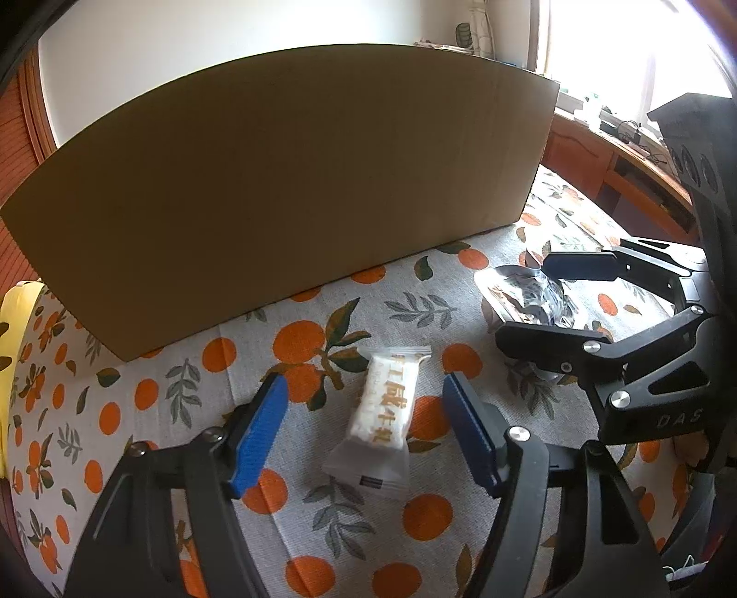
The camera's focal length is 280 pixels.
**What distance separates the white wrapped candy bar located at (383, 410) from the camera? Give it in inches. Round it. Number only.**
4

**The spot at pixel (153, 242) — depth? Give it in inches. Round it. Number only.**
3

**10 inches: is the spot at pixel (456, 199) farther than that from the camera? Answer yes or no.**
No.

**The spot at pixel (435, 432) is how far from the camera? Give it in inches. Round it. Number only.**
4

